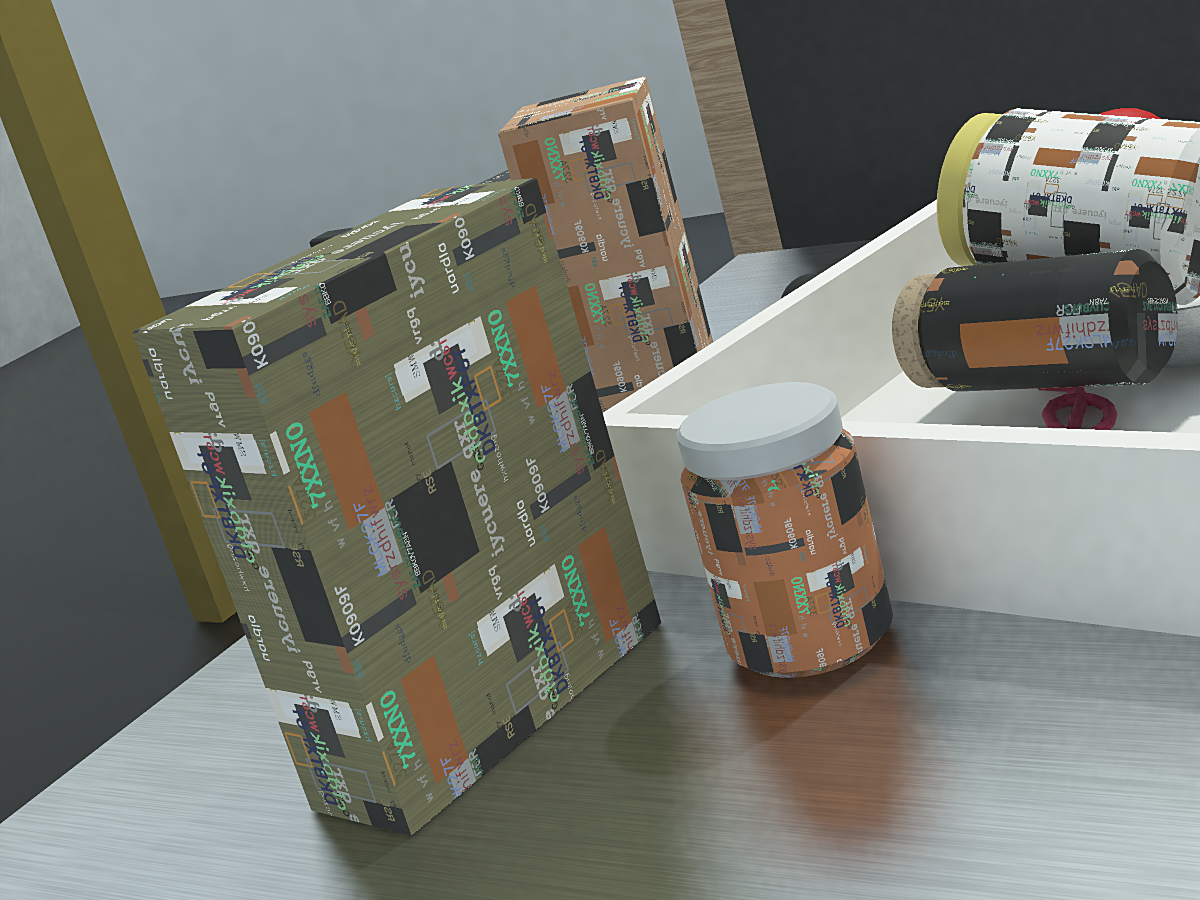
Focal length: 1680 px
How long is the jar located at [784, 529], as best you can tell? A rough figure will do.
12 cm
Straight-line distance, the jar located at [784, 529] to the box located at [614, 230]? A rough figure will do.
27 cm
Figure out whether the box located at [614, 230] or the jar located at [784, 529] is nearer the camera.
the jar
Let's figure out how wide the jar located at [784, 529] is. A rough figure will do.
7 cm
